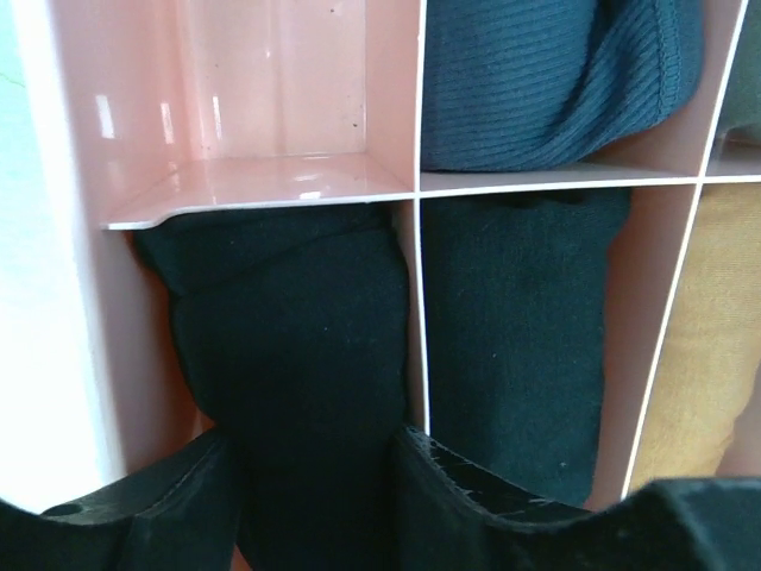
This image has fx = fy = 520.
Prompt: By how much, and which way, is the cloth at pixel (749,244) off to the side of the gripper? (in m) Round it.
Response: 0.11 metres to the right.

